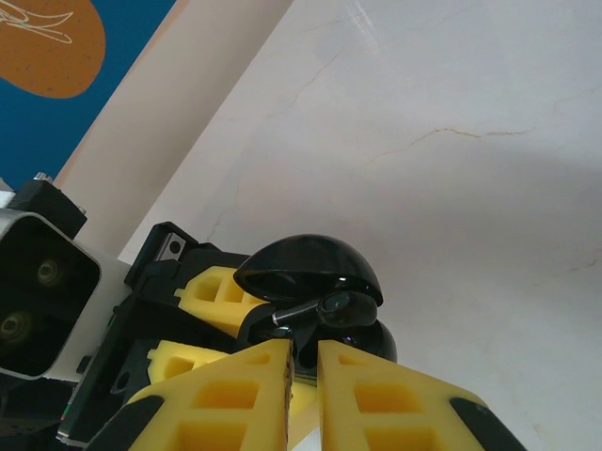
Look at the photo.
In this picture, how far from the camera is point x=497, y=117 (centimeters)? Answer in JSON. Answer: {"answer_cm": 28.8}
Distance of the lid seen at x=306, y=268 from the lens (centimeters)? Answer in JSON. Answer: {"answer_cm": 10.0}
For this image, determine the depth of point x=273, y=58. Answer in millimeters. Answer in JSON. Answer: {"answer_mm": 571}
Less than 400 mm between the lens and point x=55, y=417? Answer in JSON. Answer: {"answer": true}
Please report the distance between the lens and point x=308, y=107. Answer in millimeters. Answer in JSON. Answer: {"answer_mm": 455}
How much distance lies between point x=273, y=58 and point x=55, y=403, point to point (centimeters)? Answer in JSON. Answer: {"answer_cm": 51.7}
